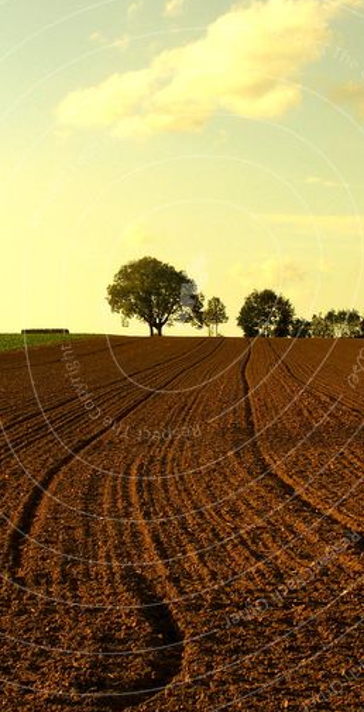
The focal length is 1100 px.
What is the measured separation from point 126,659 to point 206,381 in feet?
101

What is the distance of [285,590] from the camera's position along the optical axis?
11.8 meters

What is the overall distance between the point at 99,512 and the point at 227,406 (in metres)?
14.6

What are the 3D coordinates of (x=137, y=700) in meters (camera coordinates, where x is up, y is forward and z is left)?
(-2.79, 8.96, 0.36)

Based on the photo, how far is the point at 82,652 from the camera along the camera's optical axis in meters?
10.00

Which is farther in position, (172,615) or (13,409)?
(13,409)

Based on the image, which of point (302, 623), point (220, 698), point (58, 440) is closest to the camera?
point (220, 698)

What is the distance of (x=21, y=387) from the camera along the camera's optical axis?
124 feet

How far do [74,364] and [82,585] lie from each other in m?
41.5

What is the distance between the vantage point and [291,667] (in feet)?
30.9

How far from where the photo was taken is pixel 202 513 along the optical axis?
15526 mm

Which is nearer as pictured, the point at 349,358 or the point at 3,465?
the point at 3,465

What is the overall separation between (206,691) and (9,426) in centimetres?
1710

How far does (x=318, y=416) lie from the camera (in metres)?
27.5

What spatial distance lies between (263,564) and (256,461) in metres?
7.51

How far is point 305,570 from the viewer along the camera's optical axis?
12.6m

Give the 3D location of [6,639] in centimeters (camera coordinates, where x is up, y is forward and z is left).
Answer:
(-263, 1027, 163)

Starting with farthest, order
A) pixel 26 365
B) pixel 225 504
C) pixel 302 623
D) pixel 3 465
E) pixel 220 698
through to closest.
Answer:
1. pixel 26 365
2. pixel 3 465
3. pixel 225 504
4. pixel 302 623
5. pixel 220 698

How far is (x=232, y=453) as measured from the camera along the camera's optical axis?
2112cm

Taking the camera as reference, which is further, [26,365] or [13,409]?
[26,365]

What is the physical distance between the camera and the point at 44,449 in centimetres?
2181

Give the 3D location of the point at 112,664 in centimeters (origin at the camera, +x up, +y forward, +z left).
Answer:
(-272, 972, 61)

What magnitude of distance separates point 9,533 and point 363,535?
4584 millimetres
